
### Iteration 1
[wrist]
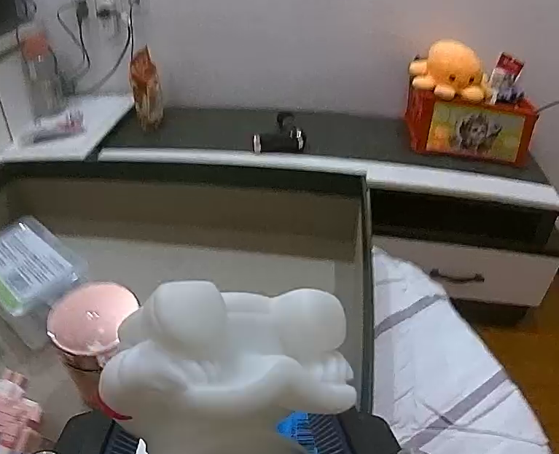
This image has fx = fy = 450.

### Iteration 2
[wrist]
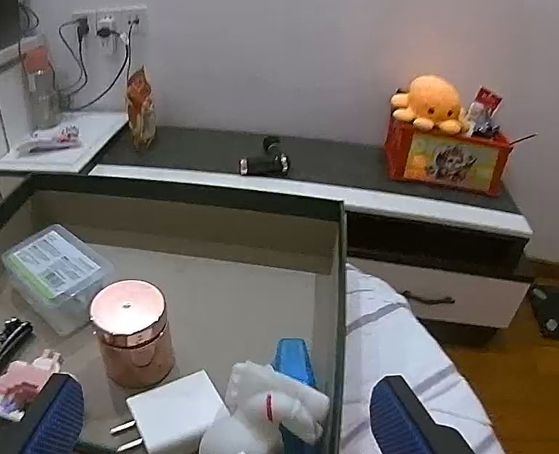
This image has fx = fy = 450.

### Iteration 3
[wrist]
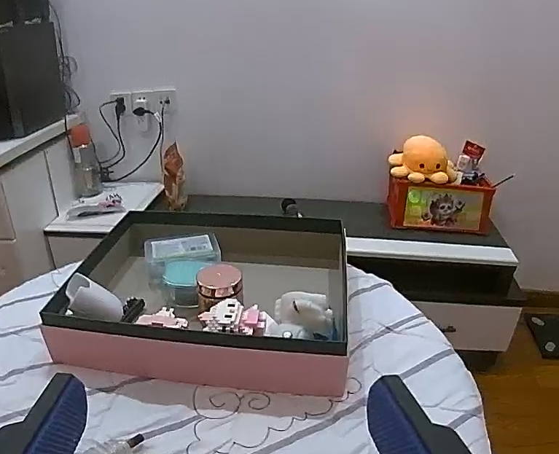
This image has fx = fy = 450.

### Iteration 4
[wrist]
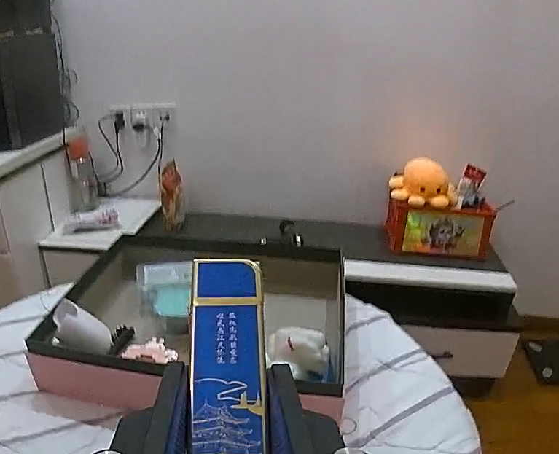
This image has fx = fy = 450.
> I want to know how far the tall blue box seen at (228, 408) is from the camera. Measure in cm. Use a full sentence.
From the lens, the tall blue box seen at (228, 408) is about 9.6 cm away.
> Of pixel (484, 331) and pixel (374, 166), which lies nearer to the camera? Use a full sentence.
When pixel (484, 331) and pixel (374, 166) are compared by distance to the camera, the closer is pixel (484, 331).
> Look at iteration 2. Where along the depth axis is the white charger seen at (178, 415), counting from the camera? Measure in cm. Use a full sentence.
The photo places the white charger seen at (178, 415) at a depth of 21.9 cm.
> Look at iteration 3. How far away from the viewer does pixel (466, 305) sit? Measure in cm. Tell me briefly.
Pixel (466, 305) lies at roughly 125.0 cm from the camera.
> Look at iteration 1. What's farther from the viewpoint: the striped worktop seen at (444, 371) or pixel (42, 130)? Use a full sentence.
Depth comparison of the striped worktop seen at (444, 371) and pixel (42, 130): the farther is pixel (42, 130).
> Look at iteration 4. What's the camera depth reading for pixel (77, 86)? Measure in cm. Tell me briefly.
From the lens, pixel (77, 86) is about 145.5 cm away.
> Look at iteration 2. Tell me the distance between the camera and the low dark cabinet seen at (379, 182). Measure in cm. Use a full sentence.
The depth of the low dark cabinet seen at (379, 182) is 115.8 cm.
